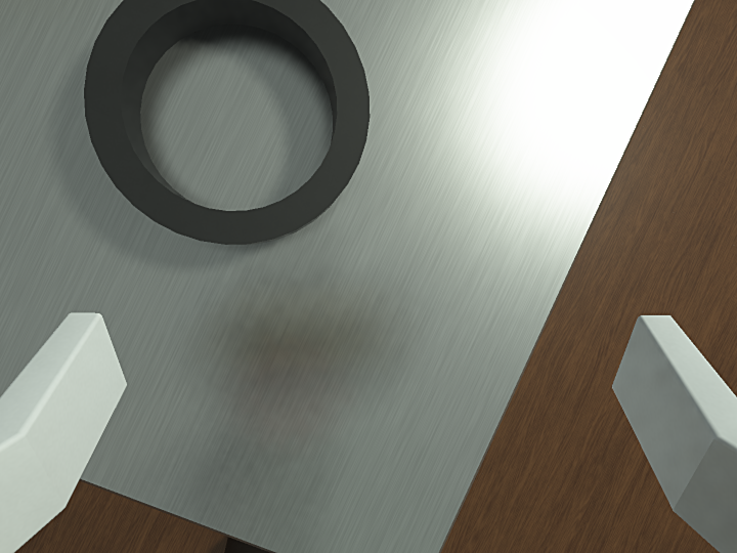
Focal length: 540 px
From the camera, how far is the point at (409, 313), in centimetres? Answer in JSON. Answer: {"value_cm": 23.1}
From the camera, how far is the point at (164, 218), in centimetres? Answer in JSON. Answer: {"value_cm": 19.3}
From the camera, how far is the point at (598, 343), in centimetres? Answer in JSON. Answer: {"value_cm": 113.2}
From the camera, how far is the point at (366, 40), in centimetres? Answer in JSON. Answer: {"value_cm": 22.3}
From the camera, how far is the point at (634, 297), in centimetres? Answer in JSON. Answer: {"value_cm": 113.7}
